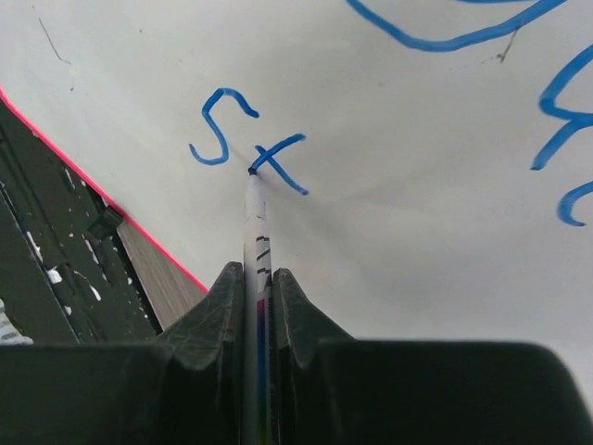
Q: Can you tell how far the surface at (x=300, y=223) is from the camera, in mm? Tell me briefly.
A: Roughly 189 mm.
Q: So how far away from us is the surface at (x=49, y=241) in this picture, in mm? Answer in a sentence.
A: I'd estimate 293 mm.
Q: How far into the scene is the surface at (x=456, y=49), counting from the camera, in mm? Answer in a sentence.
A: The camera is 116 mm from the surface at (x=456, y=49).
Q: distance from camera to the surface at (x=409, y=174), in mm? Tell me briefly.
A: About 147 mm.
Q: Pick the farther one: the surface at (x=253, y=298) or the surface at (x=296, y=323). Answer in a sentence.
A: The farther one is the surface at (x=253, y=298).
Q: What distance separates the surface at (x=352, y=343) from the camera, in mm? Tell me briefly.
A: Looks like 37 mm.
